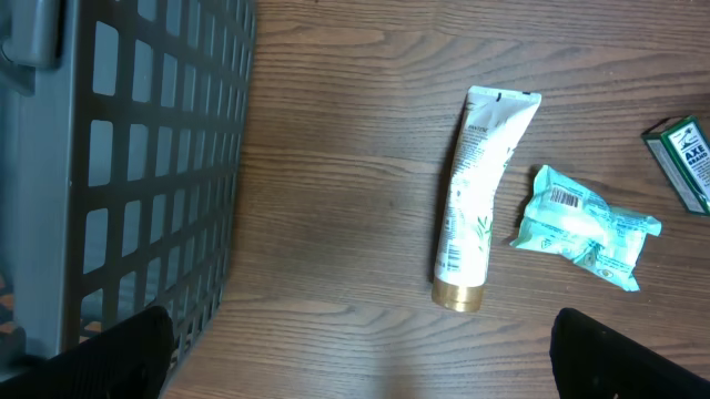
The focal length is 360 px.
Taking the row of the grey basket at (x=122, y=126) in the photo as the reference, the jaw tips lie below it.
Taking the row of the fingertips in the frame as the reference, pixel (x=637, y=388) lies below it.
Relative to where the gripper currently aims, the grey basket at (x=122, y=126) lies 10 cm left and 3 cm up.
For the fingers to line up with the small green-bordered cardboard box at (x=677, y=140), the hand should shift 29 cm right.
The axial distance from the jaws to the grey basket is 8 cm.
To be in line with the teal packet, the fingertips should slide 21 cm right.
